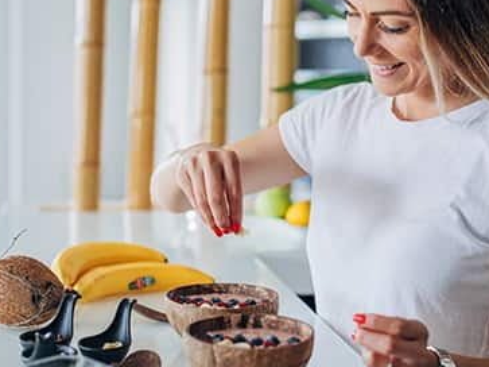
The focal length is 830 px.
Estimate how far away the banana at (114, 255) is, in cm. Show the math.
Opposite edges: (57, 275), (156, 249)
Real size across the line of sight ≈ 19.1 cm
Apparent size = √((156 − 57)² + (275 − 249)²) = 102 px
Depth = focal length × real size / apparent size = 830 × 19.1 / 102 = 155.4 cm
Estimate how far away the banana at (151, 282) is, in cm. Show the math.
Opposite edges: (72, 288), (202, 270)
Real size across the line of sight ≈ 22.8 cm
Apparent size = √((202 − 72)² + (288 − 270)²) = 131 px
Depth = focal length × real size / apparent size = 830 × 22.8 / 131 = 144.5 cm
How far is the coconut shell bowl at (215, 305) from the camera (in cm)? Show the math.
Opposite edges: (166, 315), (277, 292)
Real size across the line of sight ≈ 15.6 cm
Apparent size = √((277 − 166)² + (315 − 292)²) = 113 px
Depth = focal length × real size / apparent size = 830 × 15.6 / 113 = 114.6 cm
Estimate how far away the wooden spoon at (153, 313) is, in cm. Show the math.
Opposite edges: (133, 307), (169, 320)
Real size across the line of sight ≈ 5.8 cm
Apparent size = √((169 − 133)² + (320 − 307)²) = 38 px
Depth = focal length × real size / apparent size = 830 × 5.8 / 38 = 126.7 cm
